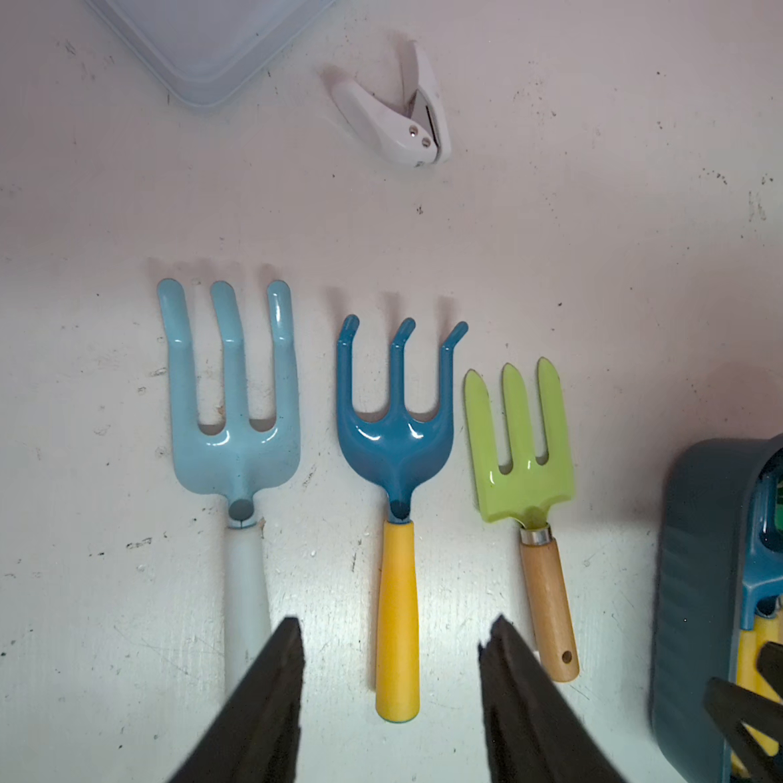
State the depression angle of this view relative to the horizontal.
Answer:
73°
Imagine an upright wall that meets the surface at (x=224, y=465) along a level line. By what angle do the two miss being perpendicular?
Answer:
7°
